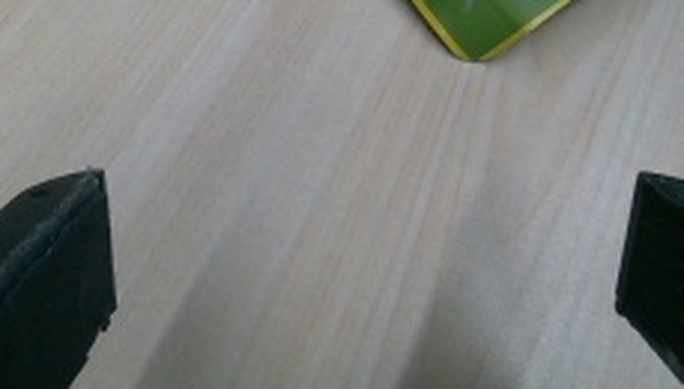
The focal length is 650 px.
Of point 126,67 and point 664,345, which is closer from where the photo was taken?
point 664,345

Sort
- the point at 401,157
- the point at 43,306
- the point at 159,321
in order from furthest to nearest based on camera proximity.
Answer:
the point at 401,157 → the point at 159,321 → the point at 43,306

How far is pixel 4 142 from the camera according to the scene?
131 millimetres

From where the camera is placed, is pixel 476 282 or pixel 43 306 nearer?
pixel 43 306

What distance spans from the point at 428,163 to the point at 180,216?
54 mm

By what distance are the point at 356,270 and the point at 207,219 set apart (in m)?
0.032

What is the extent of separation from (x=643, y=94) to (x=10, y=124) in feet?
0.471

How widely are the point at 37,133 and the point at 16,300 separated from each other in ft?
0.256

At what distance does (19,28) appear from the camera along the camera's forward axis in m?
0.142

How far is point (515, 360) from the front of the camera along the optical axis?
0.415 feet

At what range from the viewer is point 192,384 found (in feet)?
0.384

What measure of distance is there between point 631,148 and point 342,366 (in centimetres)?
8.3

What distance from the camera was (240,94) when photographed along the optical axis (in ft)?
0.467

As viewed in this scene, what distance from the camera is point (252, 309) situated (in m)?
0.124

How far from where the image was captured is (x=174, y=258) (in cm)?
12.6

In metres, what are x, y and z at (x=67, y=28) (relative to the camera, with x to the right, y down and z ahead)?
(-0.063, -0.038, 0.144)

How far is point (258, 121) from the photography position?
140 millimetres

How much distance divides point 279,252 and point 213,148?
0.027m

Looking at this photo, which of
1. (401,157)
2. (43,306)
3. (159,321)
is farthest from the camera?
(401,157)

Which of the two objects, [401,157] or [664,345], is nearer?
[664,345]

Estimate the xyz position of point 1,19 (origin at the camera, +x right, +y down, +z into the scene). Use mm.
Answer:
(-78, -40, 143)

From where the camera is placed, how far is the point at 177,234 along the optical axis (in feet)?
0.420

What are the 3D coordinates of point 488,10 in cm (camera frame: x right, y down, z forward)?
(3.4, -4.2, 14.9)
